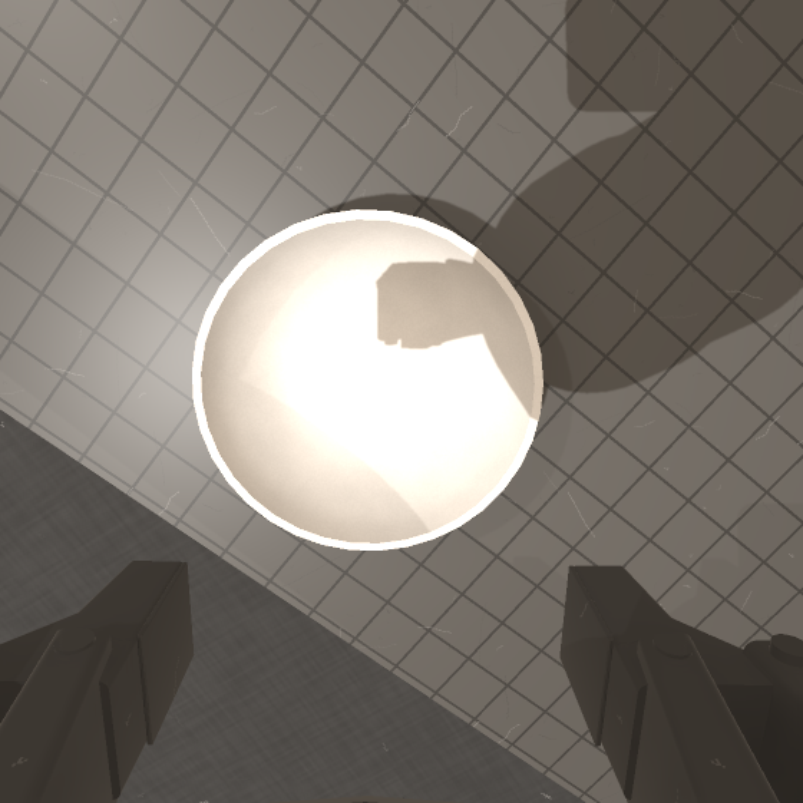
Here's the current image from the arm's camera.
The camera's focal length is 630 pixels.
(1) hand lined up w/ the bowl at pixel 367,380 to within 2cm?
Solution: yes
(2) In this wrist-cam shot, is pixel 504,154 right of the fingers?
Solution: yes
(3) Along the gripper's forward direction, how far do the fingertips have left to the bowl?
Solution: 14.1cm
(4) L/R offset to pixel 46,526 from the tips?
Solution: 13.8cm to the left
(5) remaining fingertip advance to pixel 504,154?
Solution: 14.5cm
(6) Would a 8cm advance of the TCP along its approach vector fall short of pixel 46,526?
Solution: yes
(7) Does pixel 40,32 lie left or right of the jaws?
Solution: left
